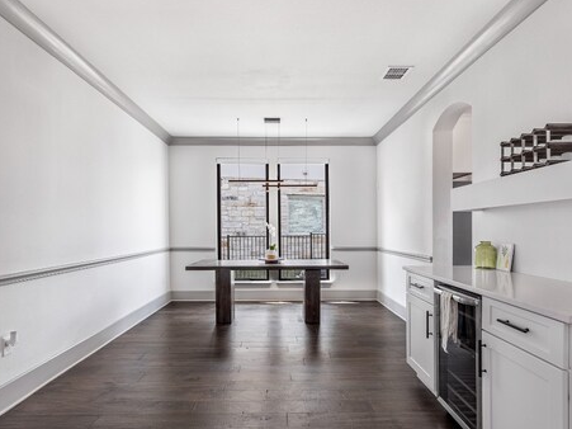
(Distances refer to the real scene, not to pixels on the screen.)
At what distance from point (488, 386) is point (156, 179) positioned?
537 cm

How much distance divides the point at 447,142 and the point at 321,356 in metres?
2.66

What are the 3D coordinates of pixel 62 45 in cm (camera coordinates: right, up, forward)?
(-180, 136, 350)

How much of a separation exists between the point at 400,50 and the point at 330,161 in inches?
141

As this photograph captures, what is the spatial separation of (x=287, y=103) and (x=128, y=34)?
2.25 meters

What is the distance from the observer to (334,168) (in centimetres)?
737

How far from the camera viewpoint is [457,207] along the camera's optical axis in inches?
145

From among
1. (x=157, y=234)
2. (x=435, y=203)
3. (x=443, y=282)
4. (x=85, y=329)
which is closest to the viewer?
(x=443, y=282)

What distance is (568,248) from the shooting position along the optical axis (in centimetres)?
253

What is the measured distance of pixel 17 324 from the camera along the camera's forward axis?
2.88 metres

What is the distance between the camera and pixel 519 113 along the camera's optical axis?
3.12 metres

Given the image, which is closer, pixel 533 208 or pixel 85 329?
pixel 533 208

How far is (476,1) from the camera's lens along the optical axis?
10.0ft

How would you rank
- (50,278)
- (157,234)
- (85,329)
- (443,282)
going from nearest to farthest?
(443,282), (50,278), (85,329), (157,234)

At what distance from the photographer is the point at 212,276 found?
23.3ft

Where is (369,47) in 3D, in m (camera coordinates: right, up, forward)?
(0.70, 1.40, 3.76)

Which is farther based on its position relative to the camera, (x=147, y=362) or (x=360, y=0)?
(x=147, y=362)

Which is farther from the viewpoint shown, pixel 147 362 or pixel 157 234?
pixel 157 234

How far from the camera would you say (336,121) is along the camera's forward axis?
20.4ft

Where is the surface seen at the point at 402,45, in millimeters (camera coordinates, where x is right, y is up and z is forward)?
(970, 1410, 3737)

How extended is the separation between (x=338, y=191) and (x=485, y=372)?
5276 mm

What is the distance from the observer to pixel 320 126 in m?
6.50

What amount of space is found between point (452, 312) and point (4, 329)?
112 inches
